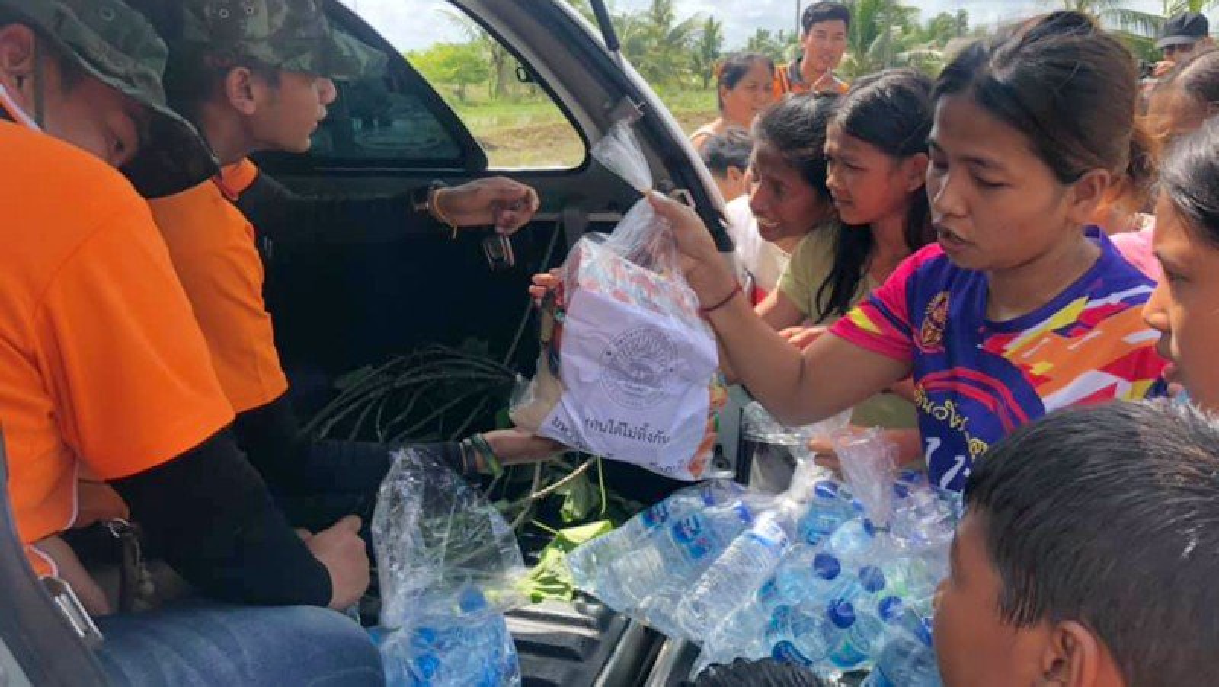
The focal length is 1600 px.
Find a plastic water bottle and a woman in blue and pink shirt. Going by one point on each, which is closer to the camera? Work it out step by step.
Plastic water bottle: pixel (643, 529), depth ≈ 214.9 cm
Woman in blue and pink shirt: pixel (983, 264), depth ≈ 183.3 cm
Depths: 183.3 < 214.9
Closer to the camera: woman in blue and pink shirt
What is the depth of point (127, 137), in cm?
176.5
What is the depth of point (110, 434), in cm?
155.8
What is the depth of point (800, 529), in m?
2.066
